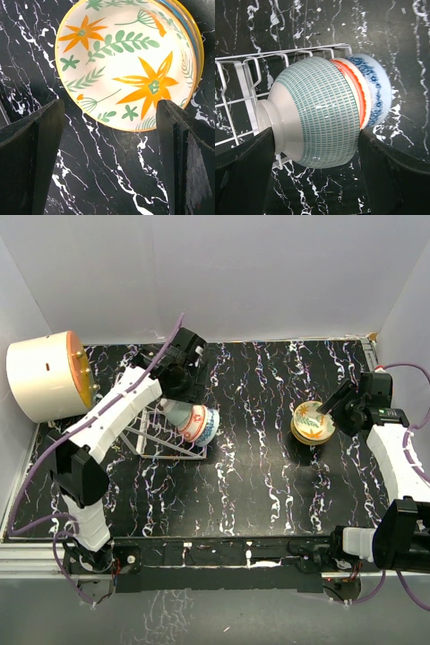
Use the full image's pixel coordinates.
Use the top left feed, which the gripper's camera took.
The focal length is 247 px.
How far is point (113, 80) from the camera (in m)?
0.248
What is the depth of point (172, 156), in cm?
11.6
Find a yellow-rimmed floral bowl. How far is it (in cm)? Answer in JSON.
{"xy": [126, 58], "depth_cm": 24.2}
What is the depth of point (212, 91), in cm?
25.9
